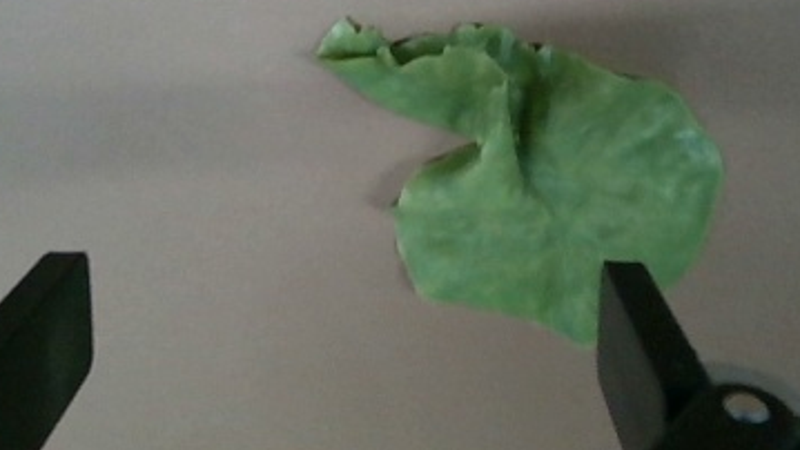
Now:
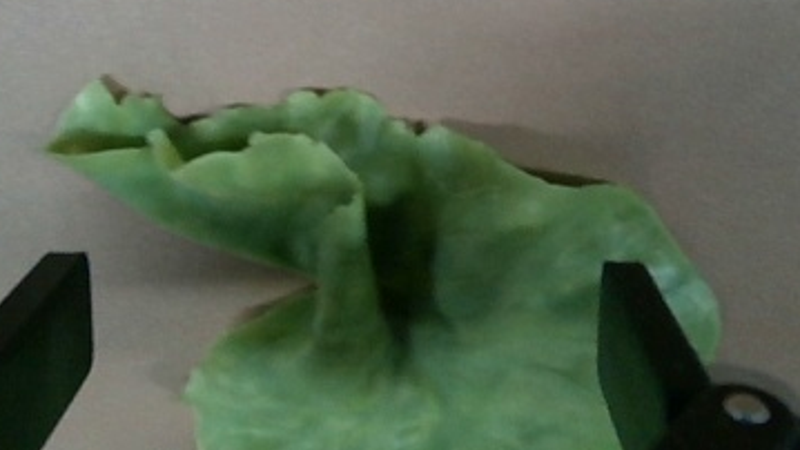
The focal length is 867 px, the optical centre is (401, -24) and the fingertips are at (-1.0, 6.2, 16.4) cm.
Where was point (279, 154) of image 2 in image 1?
[458, 59]
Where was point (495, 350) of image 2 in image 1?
[583, 182]
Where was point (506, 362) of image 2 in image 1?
[590, 190]
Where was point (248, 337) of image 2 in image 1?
[432, 173]
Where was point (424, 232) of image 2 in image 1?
[541, 105]
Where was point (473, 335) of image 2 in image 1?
[570, 171]
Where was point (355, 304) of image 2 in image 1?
[499, 150]
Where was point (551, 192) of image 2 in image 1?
[617, 82]
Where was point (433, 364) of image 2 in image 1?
[546, 188]
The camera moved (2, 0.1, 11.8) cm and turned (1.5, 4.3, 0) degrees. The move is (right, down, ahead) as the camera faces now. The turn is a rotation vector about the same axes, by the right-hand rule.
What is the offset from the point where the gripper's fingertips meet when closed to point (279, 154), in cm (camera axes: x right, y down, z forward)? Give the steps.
Match in image 1: (458, 59)
Lens distortion: small
Without the rotation = (458, 59) rotated by (-1.5, -4.3, 0) degrees = (393, 82)
Parallax in x = 393 - 279 = 114 px
Pixels from centre = 393 - 401 = -8 px
Depth = (focal length * move right - pixels from centre * move ahead) / parallax = (867 * 2 - (-8) * 11.8) / 114 = (1734 - (-94.4)) / 114 = 1828.4 / 114 = 16.0 cm
Right of the camera = (x - centre x) * depth / focal length = (279 - 401) * 16.0 / 867 = -2.3 cm
Down from the camera = (y - centre y) * depth / focal length = (154 - (-24)) * 16.0 / 867 = 3.3 cm
Offset = (right, down, depth) - fingertips = (-2.3, 3.3, 16.0) - (-1.0, 6.2, 16.4) = (-1.3, -2.9, -0.4) cm
Between the fingers? no
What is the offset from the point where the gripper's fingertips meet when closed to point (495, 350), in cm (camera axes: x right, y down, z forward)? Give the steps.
Match in image 1: (583, 182)
Lens distortion: small
Without the rotation = (583, 182) rotated by (-1.5, -4.3, 0) degrees = (517, 203)
Parallax in y = 203 - 350 = -147 px
Pixels from centre = 203 - (-24) = 227 px
Depth = (focal length * move down - pixels from centre * move ahead) / parallax = (867 * 0.1 - 227 * 11.8) / (-147) = (86.7 - 2678.6) / (-147) = -2591.9 / (-147) = 17.6 cm
Right of the camera = (x - centre x) * depth / focal length = (495 - 401) * 17.6 / 867 = 1.9 cm
Down from the camera = (y - centre y) * depth / focal length = (350 - (-24)) * 17.6 / 867 = 7.6 cm
Offset = (right, down, depth) - fingertips = (1.9, 7.6, 17.6) - (-1.0, 6.2, 16.4) = (2.9, 1.4, 1.2) cm
Between the fingers? maybe
